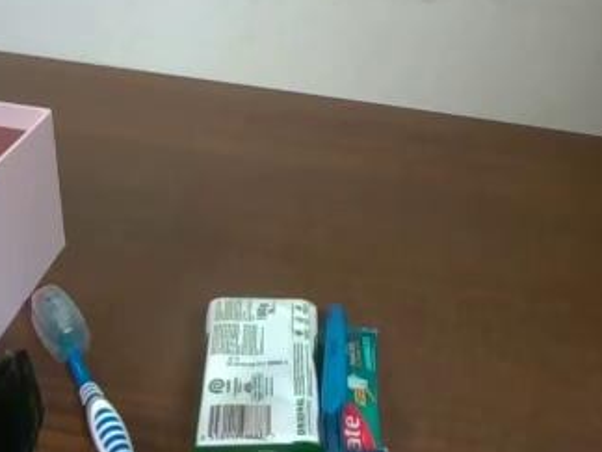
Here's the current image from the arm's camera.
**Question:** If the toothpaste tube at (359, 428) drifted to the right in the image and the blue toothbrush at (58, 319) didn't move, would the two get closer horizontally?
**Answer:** no

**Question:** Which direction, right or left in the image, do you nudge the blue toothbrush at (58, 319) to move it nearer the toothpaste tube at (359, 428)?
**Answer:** right

